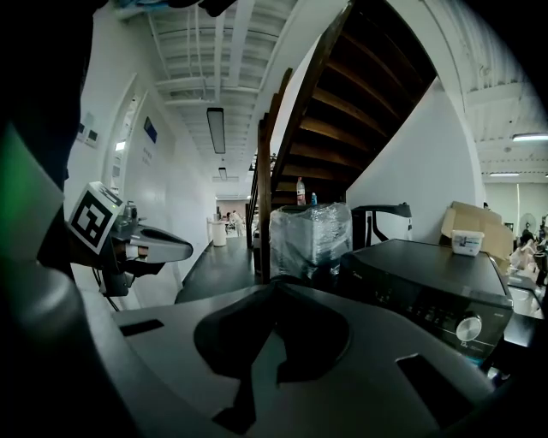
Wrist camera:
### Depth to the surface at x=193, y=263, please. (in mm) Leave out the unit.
2126

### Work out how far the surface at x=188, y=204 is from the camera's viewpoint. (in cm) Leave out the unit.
208.5

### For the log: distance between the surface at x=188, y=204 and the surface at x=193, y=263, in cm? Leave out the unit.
112.1

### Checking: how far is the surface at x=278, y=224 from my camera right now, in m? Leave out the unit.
1.068

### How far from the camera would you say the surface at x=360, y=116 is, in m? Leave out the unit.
0.946

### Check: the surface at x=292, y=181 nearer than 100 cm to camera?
No

